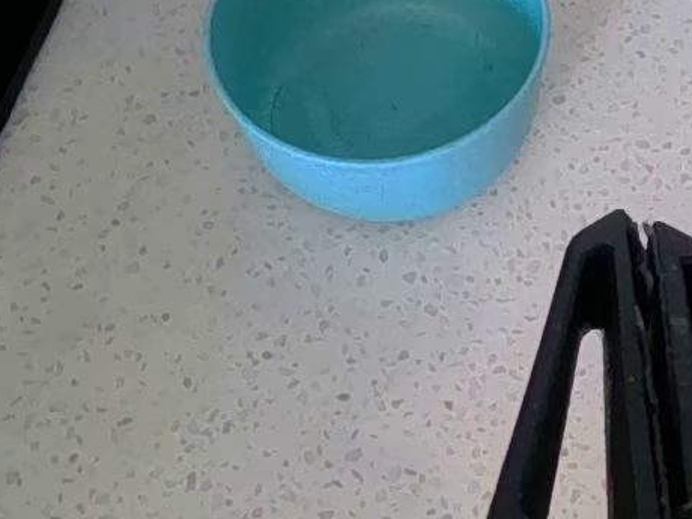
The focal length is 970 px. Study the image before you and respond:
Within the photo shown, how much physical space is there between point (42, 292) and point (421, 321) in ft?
0.457

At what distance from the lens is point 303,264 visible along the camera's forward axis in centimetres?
37.1

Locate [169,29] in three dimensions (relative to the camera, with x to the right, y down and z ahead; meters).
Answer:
(-0.071, -0.096, 0.432)

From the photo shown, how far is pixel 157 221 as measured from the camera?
0.388 meters

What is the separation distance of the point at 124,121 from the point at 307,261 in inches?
3.93

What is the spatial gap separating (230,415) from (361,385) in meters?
0.046

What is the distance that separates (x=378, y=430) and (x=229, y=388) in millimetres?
55

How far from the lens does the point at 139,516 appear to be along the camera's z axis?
1.110 feet

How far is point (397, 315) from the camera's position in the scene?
35.5 centimetres

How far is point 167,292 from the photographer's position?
37.4 centimetres

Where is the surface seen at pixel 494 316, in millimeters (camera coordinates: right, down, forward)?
(54, 21, 347)

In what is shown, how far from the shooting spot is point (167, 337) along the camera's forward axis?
1.201 ft

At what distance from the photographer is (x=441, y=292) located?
35.6 cm

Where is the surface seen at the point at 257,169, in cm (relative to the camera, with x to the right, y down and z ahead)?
(-3.2, -3.5, 39.3)

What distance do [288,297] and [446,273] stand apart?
58 mm

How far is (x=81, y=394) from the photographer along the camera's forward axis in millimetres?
362

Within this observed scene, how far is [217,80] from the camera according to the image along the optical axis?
350mm

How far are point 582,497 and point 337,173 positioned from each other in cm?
13.4
